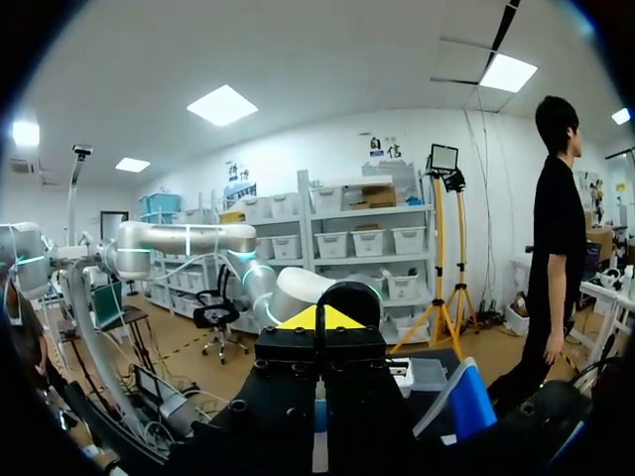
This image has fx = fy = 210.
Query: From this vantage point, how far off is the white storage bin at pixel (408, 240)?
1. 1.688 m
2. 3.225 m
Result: 1
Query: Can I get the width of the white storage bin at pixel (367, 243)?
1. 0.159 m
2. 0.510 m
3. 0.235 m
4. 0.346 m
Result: 3
